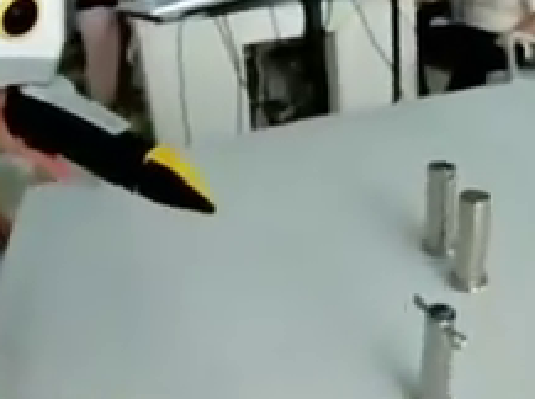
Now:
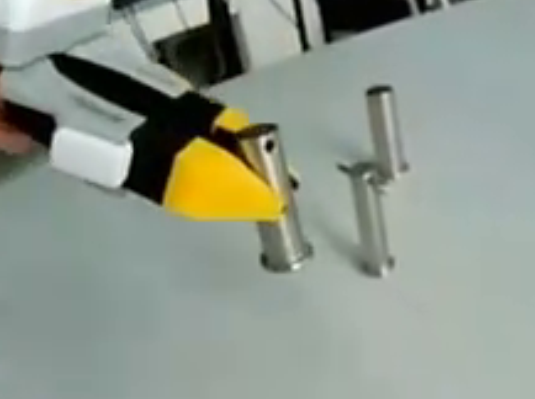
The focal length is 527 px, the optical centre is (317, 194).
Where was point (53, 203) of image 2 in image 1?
[101, 223]
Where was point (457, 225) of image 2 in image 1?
[524, 363]
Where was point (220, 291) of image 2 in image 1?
[254, 385]
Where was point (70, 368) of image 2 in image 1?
out of view
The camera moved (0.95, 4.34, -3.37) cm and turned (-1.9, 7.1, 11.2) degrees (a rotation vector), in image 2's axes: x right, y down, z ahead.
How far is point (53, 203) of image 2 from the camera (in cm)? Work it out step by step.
In image 1: (101, 223)
Lens distortion: too large to triangulate
Estimated depth ≈ 45.1 cm
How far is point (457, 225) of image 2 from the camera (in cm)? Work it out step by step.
In image 1: (524, 363)
Lens distortion: too large to triangulate
Estimated depth ≈ 30.5 cm
